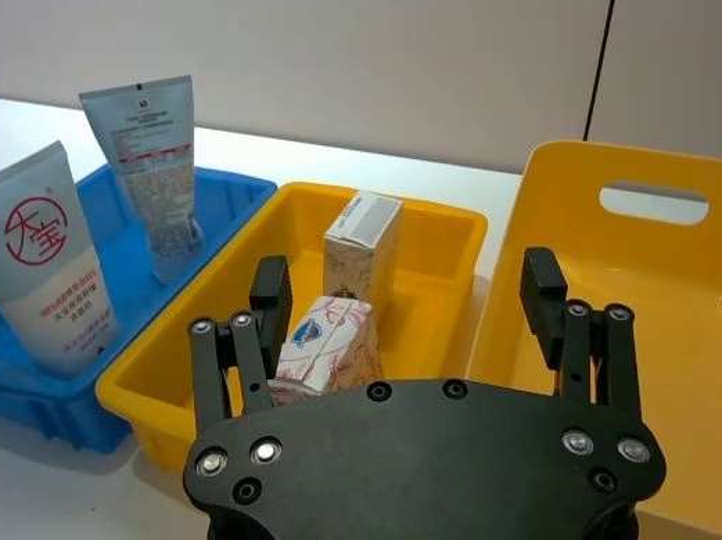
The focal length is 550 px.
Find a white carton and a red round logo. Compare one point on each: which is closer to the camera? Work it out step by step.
White carton: pixel (362, 236), depth ~ 33.0 cm
Red round logo: pixel (36, 222), depth ~ 29.0 cm
Compare the depths: 29.0 < 33.0
Answer: red round logo
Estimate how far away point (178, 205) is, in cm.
39.5
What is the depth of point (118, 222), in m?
0.530
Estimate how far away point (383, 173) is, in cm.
60.6
